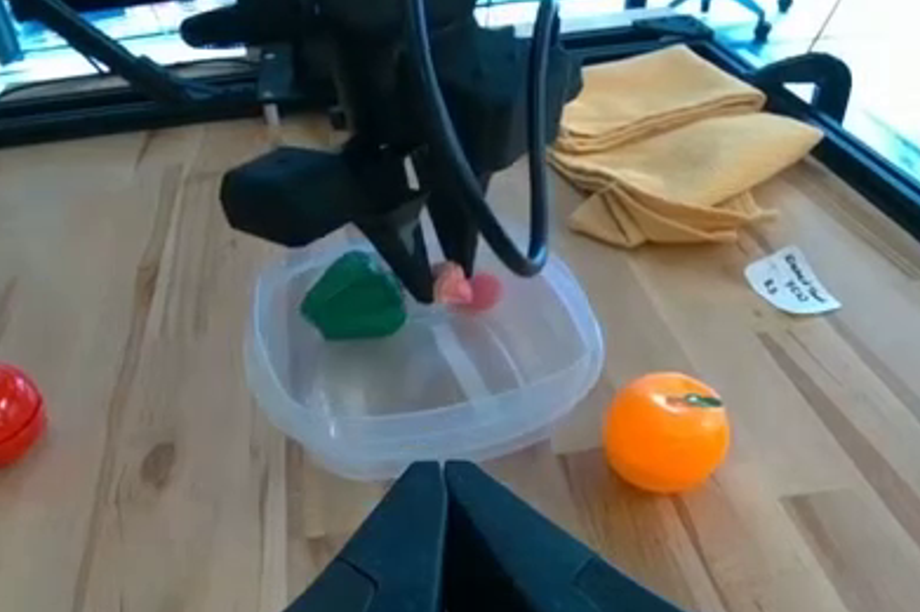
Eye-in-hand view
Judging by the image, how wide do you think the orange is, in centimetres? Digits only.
5.3
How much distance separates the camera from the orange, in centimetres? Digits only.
32.5
